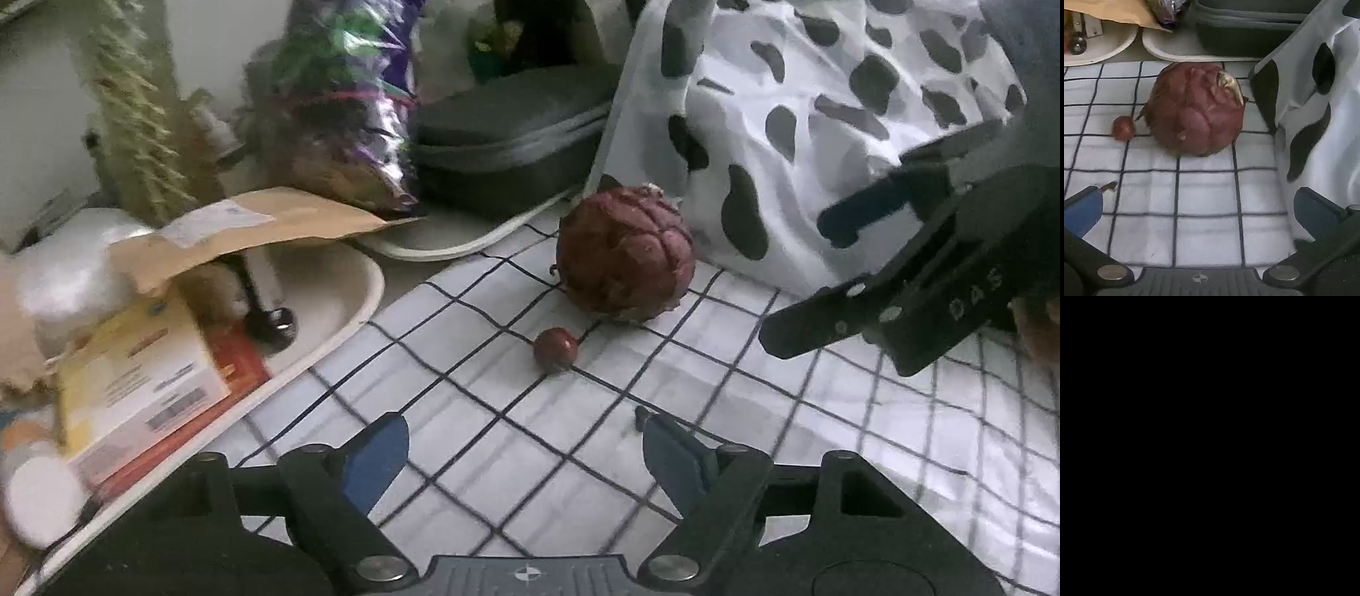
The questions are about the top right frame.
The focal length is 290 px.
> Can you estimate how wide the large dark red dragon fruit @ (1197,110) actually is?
7.4 cm
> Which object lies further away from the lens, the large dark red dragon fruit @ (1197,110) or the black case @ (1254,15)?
the black case
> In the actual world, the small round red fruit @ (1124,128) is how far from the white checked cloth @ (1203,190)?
8.6 cm
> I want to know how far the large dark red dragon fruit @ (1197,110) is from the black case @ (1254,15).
12.9 cm
